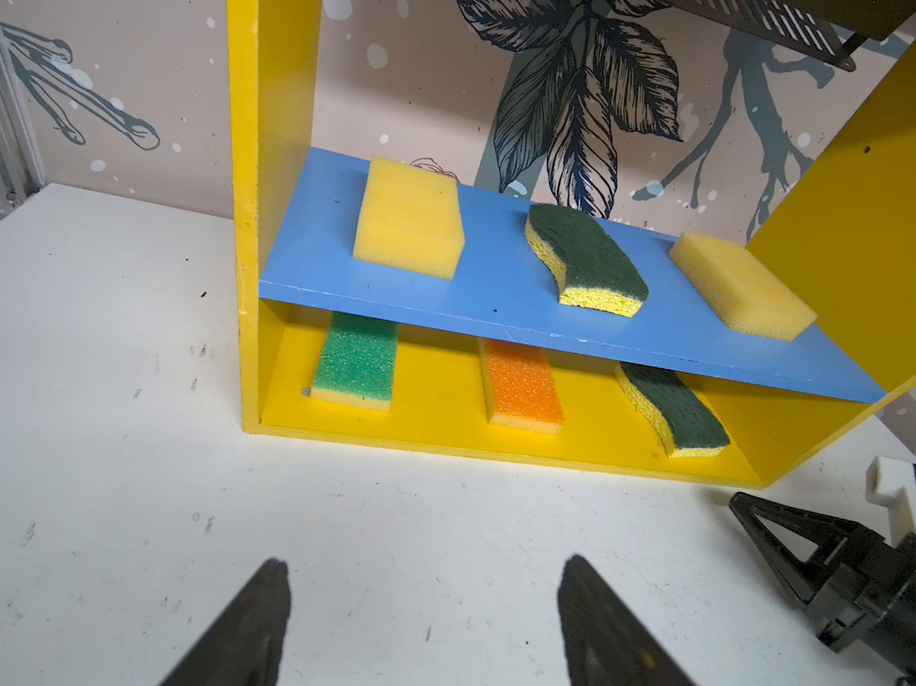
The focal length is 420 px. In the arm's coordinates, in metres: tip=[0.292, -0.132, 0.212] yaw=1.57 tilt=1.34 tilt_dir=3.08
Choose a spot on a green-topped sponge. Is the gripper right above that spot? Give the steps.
Green-topped sponge: pixel (357, 368)
Where the gripper would land: below the picture
Error right in the picture ≈ -0.009 m
Error up in the picture ≈ 0.221 m
Picture right, in the arm's axes = (cos(yaw), sin(yaw)) = (cos(1.57), sin(1.57)) = (0.001, 1.000)
Picture up, in the arm's axes = (-sin(yaw), cos(yaw)) = (-1.000, 0.001)
Move = error right × picture right + error up × picture up = -0.009 × (0.001, 1.000) + 0.221 × (-1.000, 0.001) = (-0.221, -0.009) m
New position = tip + move = (0.292, -0.132) + (-0.221, -0.009) = (0.071, -0.141) m
Distance to move = √((-0.221)² + (-0.009)²) = 0.221 m
Lined up (within 0.02 m)? 0.221 ≥ 0.02, so no
